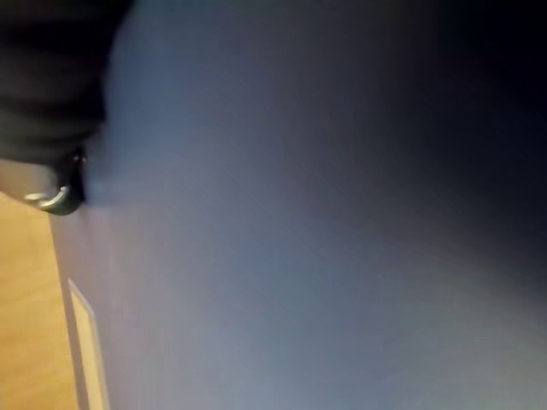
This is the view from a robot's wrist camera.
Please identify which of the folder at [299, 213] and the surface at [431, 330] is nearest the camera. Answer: The surface at [431, 330]
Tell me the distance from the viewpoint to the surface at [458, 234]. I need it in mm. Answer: 65 millimetres
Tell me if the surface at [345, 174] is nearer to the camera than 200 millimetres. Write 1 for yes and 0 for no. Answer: 1
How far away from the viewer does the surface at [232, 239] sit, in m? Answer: 0.120 metres
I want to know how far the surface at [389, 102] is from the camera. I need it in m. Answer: 0.071 metres
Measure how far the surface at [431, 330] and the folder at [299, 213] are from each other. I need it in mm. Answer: 53 millimetres
